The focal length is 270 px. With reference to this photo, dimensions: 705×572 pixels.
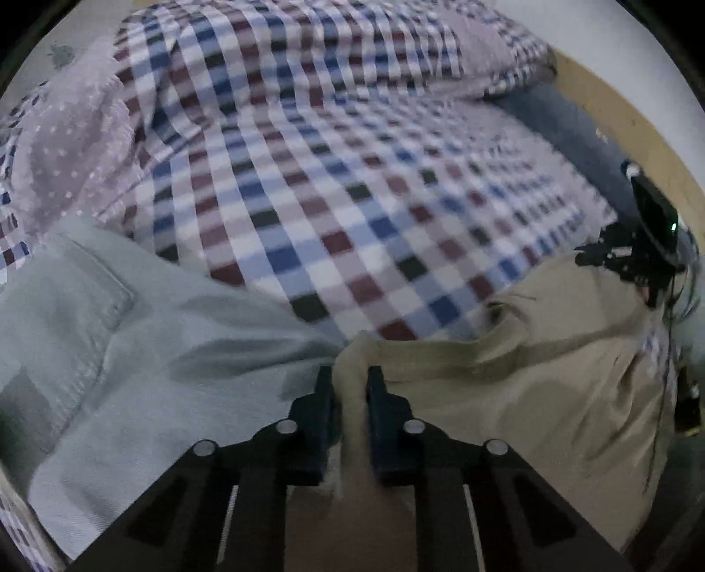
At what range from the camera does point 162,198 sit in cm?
26.7

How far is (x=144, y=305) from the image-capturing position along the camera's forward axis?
0.533 feet

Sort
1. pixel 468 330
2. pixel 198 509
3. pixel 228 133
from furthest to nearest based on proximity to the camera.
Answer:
pixel 228 133 → pixel 468 330 → pixel 198 509

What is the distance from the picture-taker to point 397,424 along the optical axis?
8.4 cm

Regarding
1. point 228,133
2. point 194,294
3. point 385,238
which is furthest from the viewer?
point 228,133

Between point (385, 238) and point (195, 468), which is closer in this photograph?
point (195, 468)

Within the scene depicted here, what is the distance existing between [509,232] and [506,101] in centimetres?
75.1

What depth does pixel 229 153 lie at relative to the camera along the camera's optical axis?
310 millimetres

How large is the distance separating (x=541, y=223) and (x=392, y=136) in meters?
0.282

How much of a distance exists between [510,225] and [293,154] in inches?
12.50

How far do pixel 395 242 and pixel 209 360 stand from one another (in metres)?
0.209

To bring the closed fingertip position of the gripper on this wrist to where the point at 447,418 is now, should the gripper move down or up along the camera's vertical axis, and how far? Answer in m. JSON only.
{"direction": "down", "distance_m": 0.034}

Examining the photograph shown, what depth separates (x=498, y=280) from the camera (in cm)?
27.2

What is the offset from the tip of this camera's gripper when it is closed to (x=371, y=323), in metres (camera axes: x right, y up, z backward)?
(0.021, 0.019, -0.104)

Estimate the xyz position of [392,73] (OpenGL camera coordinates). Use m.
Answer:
(0.097, 0.495, -0.416)

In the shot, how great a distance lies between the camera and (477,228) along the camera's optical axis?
0.304 metres

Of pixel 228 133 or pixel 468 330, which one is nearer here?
pixel 468 330

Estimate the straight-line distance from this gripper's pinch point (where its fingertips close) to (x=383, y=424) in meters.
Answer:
0.049

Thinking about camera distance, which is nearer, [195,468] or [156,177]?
[195,468]

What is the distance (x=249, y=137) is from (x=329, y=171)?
14.8 centimetres

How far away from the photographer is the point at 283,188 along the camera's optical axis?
0.958 feet

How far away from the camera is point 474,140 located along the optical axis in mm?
434

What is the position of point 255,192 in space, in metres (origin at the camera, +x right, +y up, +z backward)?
(-0.106, 0.132, -0.285)

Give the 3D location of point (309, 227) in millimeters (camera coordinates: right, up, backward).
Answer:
(-39, 80, -272)

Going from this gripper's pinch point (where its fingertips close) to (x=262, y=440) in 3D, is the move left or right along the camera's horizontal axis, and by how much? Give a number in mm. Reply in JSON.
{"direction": "left", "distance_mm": 25}

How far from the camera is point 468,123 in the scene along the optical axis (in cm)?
47.7

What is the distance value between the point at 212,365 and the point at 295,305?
0.097m
